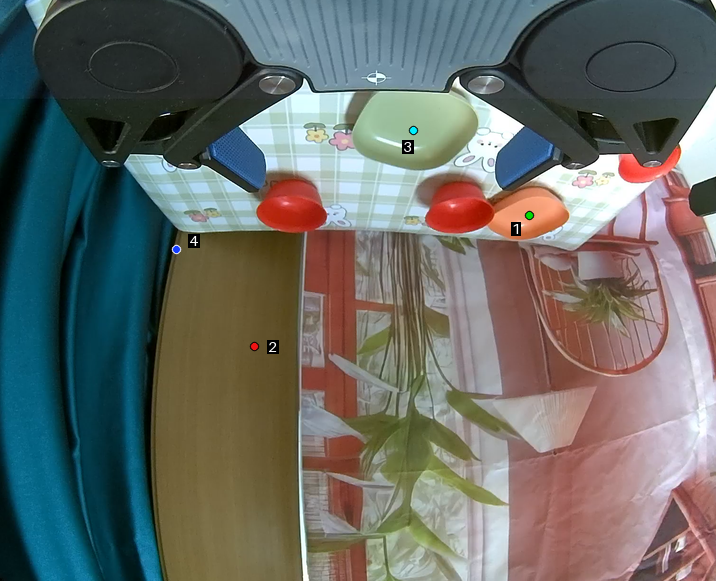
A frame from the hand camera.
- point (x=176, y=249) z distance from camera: 0.756 m
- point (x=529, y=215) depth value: 0.633 m
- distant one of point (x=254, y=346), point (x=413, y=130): Point (x=254, y=346)
